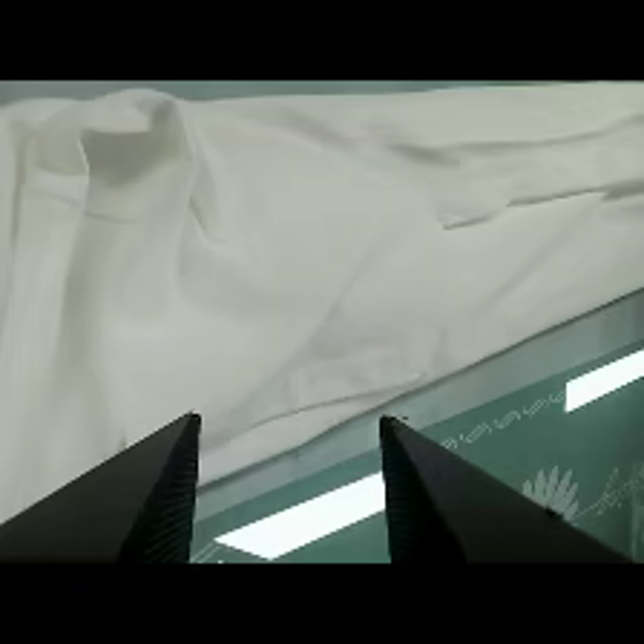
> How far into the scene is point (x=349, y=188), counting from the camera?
340 mm
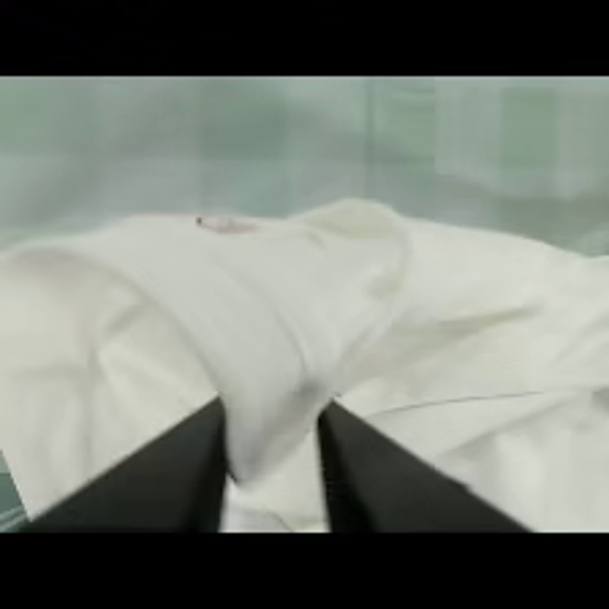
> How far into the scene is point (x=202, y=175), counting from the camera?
262 mm
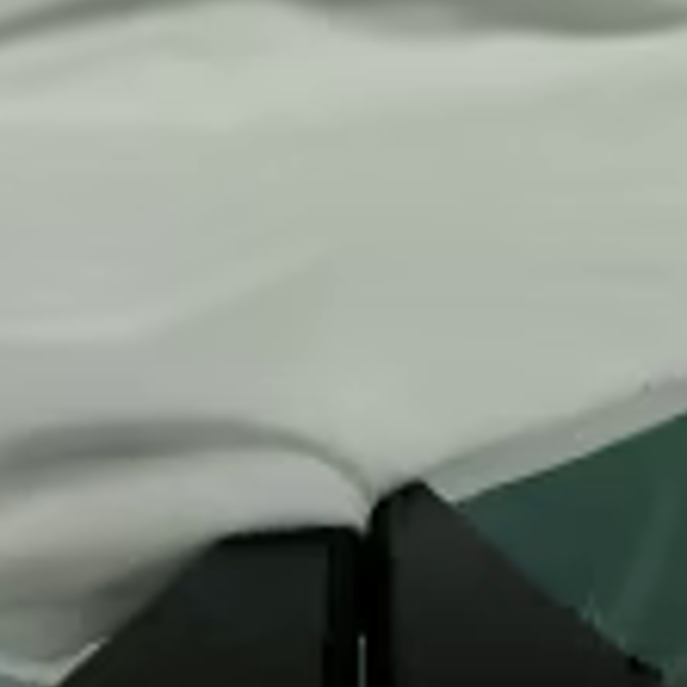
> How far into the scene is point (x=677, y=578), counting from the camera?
435 mm
